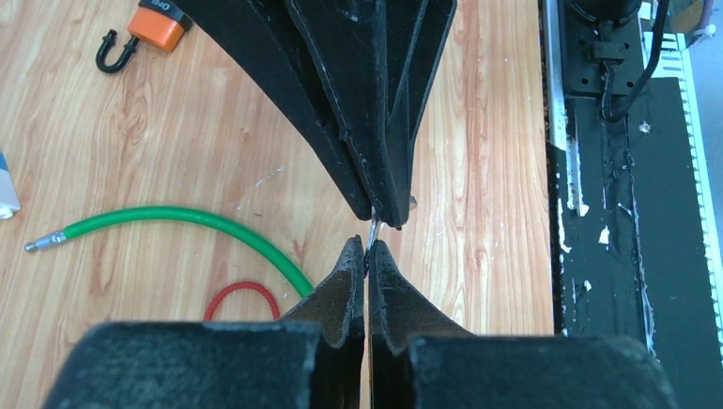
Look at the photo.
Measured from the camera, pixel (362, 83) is 95mm away.
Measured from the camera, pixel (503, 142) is 349mm away.
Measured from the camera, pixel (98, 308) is 323mm away.
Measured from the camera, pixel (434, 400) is 32mm away.
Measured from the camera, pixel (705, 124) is 346mm away.
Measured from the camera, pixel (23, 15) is 394mm away.
